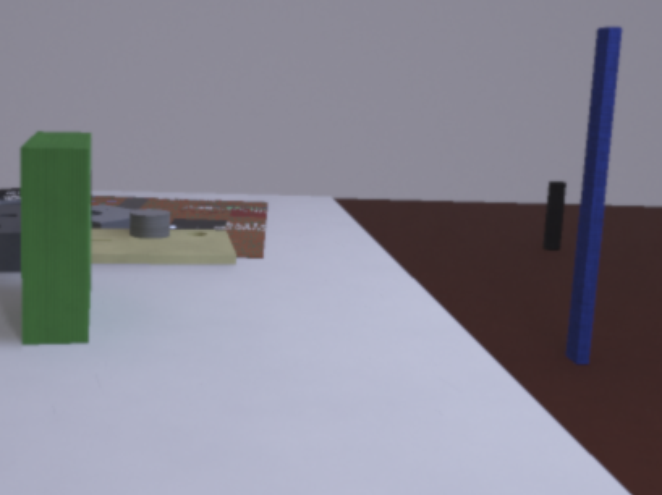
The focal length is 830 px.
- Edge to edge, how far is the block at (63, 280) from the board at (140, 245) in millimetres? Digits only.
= 86
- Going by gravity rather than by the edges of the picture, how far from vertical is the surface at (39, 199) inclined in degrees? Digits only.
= 0
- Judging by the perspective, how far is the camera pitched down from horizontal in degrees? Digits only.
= 12
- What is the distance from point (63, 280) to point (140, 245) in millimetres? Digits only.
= 282
